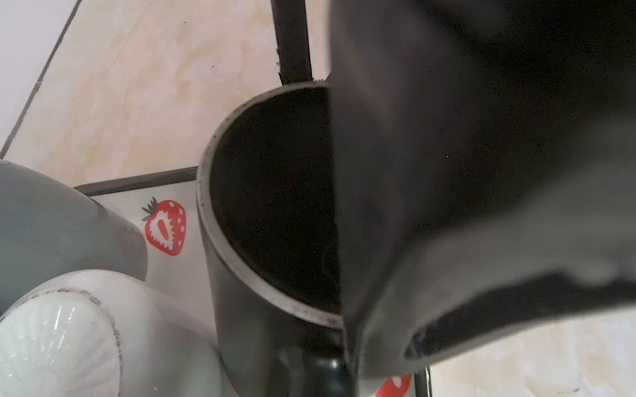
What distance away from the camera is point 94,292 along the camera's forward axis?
0.14 meters

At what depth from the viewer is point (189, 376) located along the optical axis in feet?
0.43

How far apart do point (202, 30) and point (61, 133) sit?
0.485 ft

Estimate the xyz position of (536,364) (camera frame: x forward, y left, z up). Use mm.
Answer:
(166, -96, -68)

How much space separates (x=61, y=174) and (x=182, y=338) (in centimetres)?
24.5

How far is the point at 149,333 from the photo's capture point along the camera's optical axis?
0.13 meters

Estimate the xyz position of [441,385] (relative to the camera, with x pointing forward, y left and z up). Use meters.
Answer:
(0.172, -0.056, -0.080)

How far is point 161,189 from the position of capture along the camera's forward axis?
10.33 inches

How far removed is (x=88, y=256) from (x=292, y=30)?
16.2cm

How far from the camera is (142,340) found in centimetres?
12.6

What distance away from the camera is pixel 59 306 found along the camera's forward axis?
0.450 feet

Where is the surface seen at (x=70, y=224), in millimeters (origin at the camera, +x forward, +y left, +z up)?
(198, 129, -13)

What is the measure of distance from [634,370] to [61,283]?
0.23 m

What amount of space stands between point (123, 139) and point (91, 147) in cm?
3.1

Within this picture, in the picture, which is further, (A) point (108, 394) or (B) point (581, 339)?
(B) point (581, 339)

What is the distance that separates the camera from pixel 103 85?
348mm

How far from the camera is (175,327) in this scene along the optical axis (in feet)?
0.45

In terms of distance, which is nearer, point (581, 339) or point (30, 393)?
point (30, 393)

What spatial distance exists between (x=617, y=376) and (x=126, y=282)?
198 mm

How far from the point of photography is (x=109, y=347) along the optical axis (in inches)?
4.92
